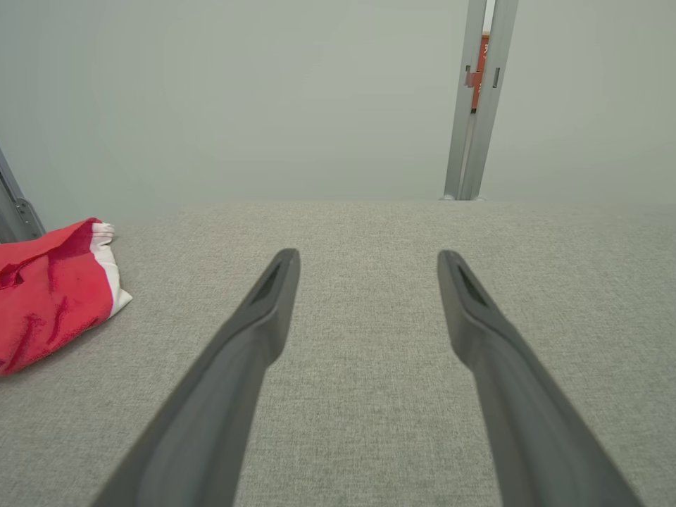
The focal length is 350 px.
How far is the spot at x=531, y=270 from where the picture was taken?
=> 298 millimeters.
How far is the spot at x=603, y=409 from where the picture was taken?
=> 193 millimeters.
How far is the spot at x=543, y=172 from where the picture was taken?
=> 694 millimeters.
How far is the spot at x=8, y=42 from where the picture was taken?
=> 620 millimeters.
How far is the spot at x=166, y=163 from where the picture was taken?
=> 741 millimeters.
How far is the spot at x=375, y=368 from where the picture was taken?
=> 226 millimeters.
From where this photo was taken, how far away is the spot at x=429, y=343?
=> 238 millimeters.
